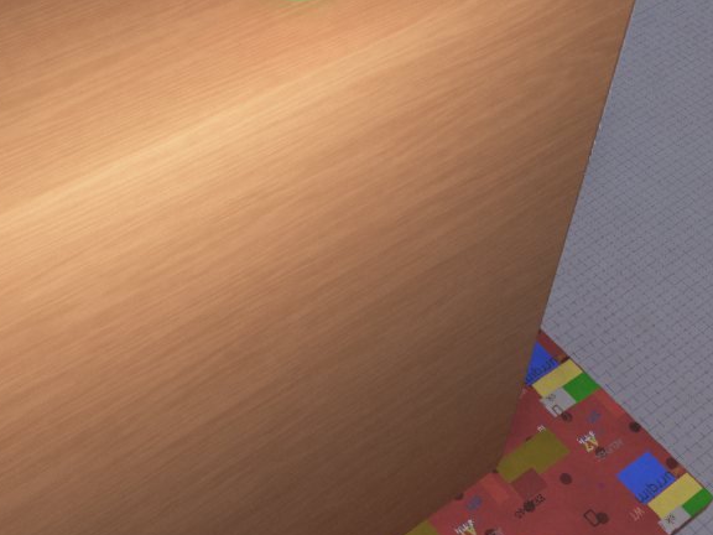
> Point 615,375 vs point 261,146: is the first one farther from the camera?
Yep.
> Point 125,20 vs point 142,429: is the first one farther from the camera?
Nope.
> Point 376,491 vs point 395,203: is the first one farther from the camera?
Yep.
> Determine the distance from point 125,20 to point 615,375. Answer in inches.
It's about 58.0 inches.
